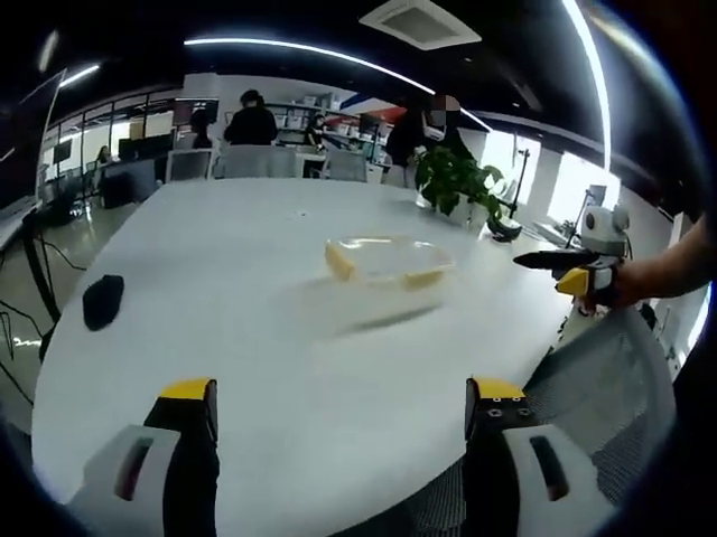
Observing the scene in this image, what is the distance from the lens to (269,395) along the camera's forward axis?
6.99 inches

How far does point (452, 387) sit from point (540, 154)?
5.95m

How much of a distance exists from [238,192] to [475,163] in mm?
894

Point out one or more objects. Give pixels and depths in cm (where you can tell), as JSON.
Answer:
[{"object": "clear plastic food container", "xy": [388, 260]}, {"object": "grey mesh chair", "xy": [611, 386]}, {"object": "white table", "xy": [224, 302], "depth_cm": 26.6}, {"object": "potted plant", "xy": [454, 179], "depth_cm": 75.6}]

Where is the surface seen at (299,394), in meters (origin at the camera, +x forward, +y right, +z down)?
(0.186, -0.046, 0.108)

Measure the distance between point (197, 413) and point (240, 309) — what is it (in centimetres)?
21.3

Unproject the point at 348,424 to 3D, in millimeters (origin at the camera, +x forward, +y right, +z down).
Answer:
(168, -3, 127)

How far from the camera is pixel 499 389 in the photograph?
0.08m

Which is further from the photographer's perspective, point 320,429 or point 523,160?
point 523,160

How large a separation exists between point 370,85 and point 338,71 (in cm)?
76.9

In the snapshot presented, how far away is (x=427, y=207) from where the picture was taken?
3.288 feet

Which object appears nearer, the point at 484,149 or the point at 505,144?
the point at 505,144

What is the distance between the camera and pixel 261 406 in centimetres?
16.5

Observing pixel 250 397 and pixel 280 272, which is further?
pixel 280 272

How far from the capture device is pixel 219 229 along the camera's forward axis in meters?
0.45

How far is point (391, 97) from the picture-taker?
4.21 m

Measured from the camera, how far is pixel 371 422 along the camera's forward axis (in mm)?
173

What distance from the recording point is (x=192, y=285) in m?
0.28
